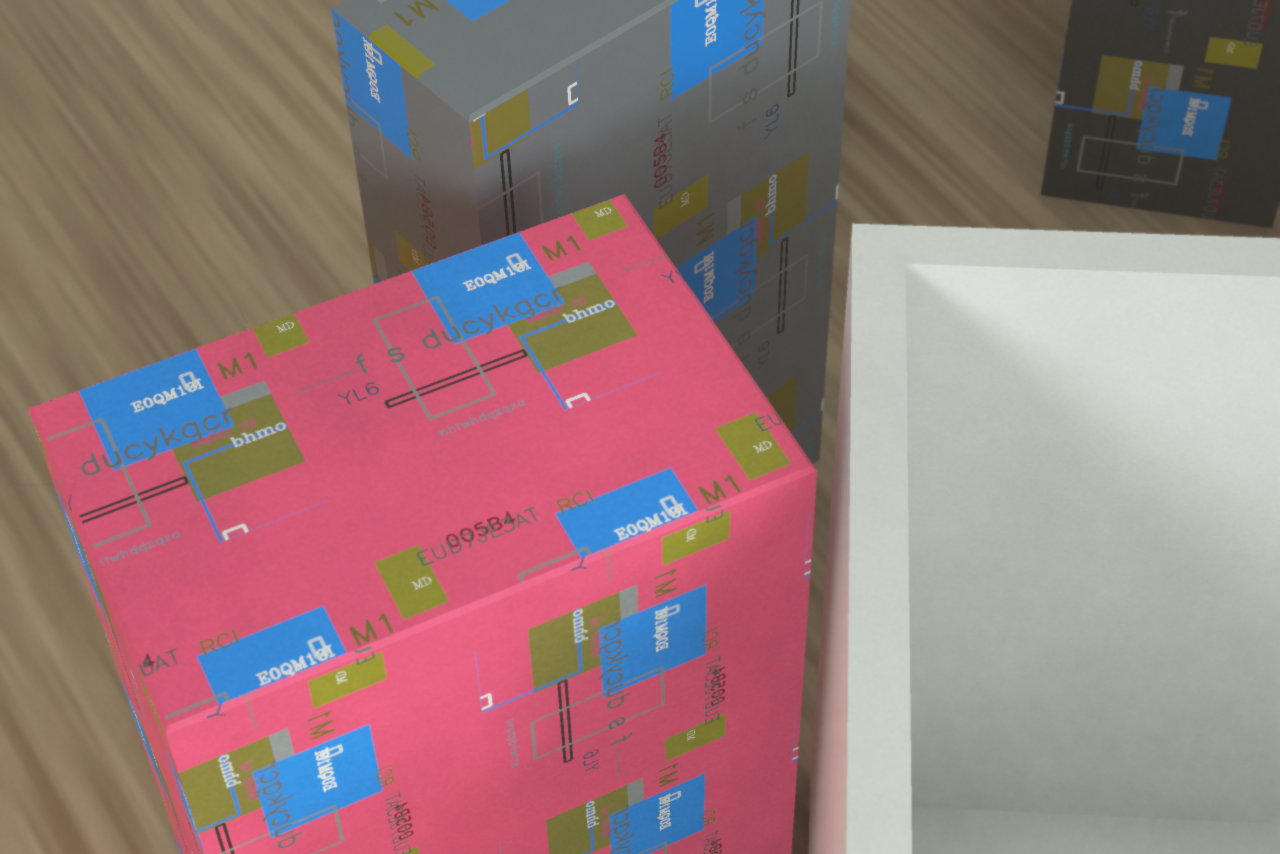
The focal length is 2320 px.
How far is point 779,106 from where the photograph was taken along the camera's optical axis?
1.488 ft

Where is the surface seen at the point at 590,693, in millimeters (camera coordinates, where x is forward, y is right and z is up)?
(366, -8, -42)

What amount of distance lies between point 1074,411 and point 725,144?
9.6cm

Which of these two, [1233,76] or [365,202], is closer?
[365,202]

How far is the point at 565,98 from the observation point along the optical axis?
40.6 cm

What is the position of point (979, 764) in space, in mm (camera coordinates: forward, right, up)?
(480, 70, -70)

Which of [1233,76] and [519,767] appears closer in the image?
[519,767]

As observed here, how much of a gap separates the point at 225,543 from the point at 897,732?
0.104m

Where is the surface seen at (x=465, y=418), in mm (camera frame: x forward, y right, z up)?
(357, -27, 1)

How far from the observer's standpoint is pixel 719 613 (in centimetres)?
36.7

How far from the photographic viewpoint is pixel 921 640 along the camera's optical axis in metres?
0.446

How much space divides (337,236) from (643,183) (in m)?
0.189

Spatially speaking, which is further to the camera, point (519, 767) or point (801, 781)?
point (801, 781)

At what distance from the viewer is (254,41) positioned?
2.162 feet

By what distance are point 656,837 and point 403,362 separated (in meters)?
0.103

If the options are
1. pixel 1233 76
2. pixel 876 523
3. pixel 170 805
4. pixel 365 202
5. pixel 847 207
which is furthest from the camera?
pixel 847 207

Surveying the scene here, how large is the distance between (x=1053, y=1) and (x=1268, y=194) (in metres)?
0.102

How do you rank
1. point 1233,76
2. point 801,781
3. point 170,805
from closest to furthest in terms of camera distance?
point 170,805, point 801,781, point 1233,76

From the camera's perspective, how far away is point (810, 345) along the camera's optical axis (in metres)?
0.521

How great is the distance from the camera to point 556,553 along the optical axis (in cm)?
34.0

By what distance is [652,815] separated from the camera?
40.4 cm

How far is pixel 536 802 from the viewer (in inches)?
15.07

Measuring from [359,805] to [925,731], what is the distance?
0.152 metres
